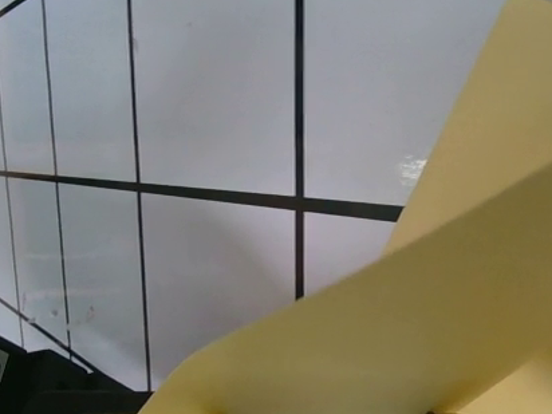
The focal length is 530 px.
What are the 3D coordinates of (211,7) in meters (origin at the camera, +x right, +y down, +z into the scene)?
(-0.021, -0.064, 0.177)

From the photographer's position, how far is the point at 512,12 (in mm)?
100

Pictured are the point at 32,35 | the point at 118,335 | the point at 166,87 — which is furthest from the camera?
the point at 32,35

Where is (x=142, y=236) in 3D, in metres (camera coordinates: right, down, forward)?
(-0.056, 0.013, 0.227)

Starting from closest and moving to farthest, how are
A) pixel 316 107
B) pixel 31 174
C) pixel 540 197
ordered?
pixel 540 197 < pixel 316 107 < pixel 31 174

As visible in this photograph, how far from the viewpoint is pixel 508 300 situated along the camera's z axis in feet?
0.252

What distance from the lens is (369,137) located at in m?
0.129

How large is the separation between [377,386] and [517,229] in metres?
0.036

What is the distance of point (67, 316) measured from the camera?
0.311 meters

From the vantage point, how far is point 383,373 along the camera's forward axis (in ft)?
0.281

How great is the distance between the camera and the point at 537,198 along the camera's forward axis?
0.228 ft

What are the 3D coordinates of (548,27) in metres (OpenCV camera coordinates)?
(0.050, -0.033, 0.095)

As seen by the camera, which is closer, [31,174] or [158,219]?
[158,219]

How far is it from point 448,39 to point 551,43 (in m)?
0.022

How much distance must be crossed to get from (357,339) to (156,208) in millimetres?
149

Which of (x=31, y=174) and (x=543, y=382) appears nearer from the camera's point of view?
(x=543, y=382)

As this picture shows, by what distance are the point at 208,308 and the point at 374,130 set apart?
9.8 cm

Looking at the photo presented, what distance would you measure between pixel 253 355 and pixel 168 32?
5.70 inches

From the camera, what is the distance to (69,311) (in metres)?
0.309

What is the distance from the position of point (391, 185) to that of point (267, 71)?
0.056 metres

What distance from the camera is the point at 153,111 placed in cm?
21.2

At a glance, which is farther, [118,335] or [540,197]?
[118,335]

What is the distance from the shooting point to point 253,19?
160 mm
